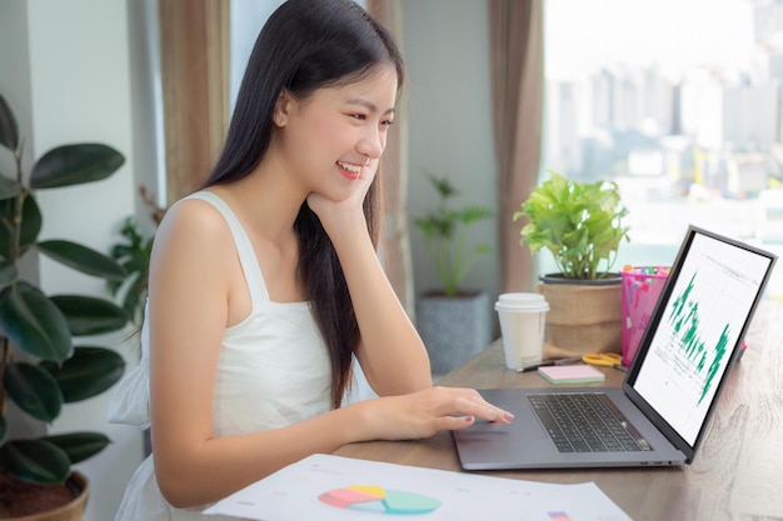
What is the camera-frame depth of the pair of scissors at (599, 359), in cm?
183.2
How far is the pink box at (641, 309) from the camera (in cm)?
178.7
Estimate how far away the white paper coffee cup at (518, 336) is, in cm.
178.2
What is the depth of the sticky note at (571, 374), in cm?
170.6
